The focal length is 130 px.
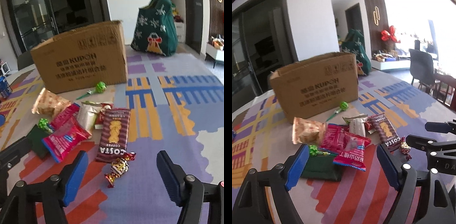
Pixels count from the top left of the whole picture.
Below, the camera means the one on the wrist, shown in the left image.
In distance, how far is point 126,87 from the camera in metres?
0.305

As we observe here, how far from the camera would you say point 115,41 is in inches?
9.35

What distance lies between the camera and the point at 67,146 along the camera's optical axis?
191 mm

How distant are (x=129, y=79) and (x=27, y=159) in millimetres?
310

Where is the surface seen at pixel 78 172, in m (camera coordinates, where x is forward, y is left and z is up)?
(0.090, 0.027, -0.046)

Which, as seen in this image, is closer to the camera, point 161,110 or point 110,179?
point 110,179

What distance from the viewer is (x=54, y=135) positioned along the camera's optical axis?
0.651ft

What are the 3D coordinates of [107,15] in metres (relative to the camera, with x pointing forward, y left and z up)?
(1.129, 0.076, 1.066)

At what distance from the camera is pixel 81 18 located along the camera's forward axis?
9.306 feet

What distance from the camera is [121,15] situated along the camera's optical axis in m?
1.118

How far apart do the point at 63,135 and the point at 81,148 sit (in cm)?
3.7

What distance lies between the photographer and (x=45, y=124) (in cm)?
24.3

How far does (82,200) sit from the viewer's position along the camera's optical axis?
0.143 meters

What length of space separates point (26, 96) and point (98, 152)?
39.6cm

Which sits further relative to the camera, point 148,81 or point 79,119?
point 148,81

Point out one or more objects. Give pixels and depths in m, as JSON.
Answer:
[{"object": "lollipop", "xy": [97, 88], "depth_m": 0.298}, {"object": "biscuit packet", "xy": [114, 134], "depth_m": 0.195}, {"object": "fabric bag", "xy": [153, 30], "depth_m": 0.359}, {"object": "cardboard box", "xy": [81, 57], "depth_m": 0.267}, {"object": "table", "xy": [213, 124], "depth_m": 0.182}, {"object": "wrapped candy", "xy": [120, 166], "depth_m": 0.154}]

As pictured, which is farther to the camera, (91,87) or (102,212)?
(91,87)

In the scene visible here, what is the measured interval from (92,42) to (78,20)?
3.723 metres
